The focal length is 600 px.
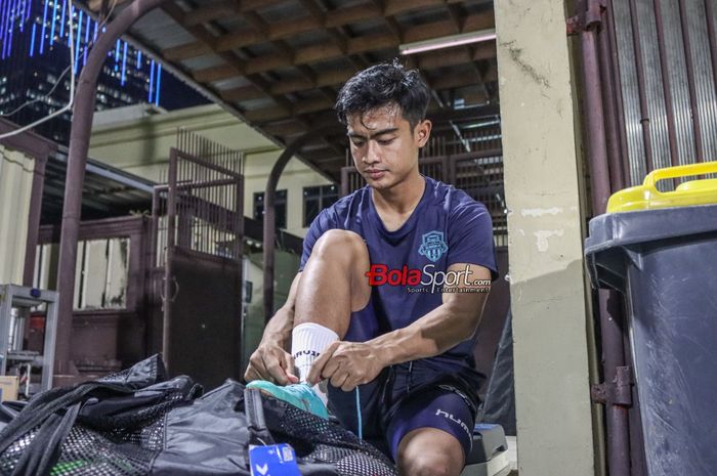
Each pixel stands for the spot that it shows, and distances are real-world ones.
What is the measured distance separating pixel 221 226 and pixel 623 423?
6.31m

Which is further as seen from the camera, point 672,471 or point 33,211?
point 33,211

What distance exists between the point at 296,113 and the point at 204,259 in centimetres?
262

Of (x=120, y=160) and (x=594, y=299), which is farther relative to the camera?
(x=120, y=160)

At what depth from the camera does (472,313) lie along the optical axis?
1712mm

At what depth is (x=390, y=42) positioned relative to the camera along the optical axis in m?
6.67

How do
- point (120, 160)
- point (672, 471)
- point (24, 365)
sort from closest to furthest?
point (672, 471) < point (24, 365) < point (120, 160)

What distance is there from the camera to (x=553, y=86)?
6.07 feet

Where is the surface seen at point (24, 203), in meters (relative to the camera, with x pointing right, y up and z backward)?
(-3.16, 0.33, -5.70)

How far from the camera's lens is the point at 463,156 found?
634cm

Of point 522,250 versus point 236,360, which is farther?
point 236,360

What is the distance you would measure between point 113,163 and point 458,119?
8068 millimetres

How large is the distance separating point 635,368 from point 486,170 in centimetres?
583

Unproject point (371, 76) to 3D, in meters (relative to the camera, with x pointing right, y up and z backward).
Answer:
(0.04, 0.54, -2.03)

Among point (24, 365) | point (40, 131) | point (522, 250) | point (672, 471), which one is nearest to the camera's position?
point (672, 471)

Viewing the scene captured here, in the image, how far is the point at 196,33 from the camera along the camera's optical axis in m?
6.43

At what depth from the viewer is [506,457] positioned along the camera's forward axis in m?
2.01

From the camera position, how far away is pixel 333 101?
8.11m

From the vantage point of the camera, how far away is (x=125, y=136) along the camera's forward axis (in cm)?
1245

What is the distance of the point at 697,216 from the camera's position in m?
1.05

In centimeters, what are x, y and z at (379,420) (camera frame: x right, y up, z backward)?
(6, -52, -171)

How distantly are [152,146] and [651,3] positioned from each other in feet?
38.1

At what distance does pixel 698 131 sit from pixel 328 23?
5145 mm
